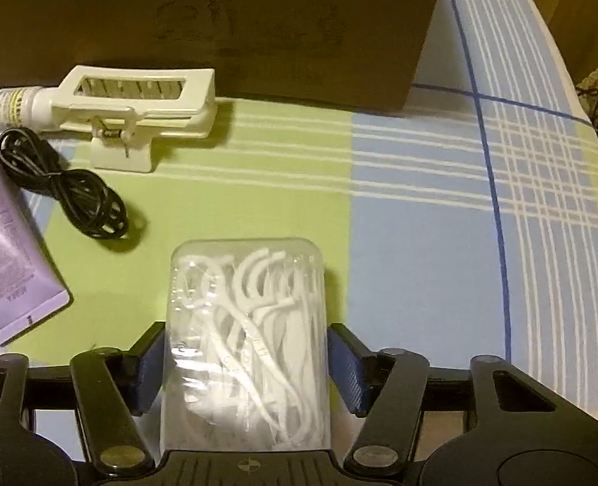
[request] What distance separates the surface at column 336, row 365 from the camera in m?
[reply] From where the picture was taken, the surface at column 336, row 365 is about 0.124 m away.
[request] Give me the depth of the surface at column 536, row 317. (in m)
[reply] In camera coordinates, the surface at column 536, row 317 has a depth of 0.180 m.
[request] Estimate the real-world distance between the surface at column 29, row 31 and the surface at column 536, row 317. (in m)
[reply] The actual distance between the surface at column 29, row 31 and the surface at column 536, row 317 is close to 0.295 m.
